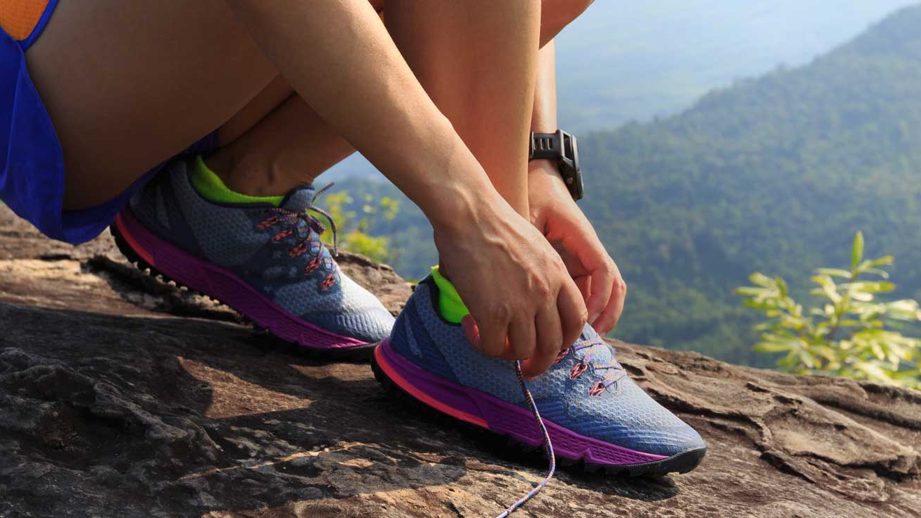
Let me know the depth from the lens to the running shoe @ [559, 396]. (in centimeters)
That's 91 cm.
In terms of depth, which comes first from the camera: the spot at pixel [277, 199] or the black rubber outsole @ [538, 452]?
Going with the black rubber outsole @ [538, 452].
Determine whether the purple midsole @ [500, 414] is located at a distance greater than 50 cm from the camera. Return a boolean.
True
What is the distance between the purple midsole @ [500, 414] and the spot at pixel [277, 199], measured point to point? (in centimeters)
30 cm
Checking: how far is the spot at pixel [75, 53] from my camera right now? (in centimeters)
Approximately 89 cm.
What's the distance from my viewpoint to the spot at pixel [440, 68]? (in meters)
Somewhere near 0.84 m.
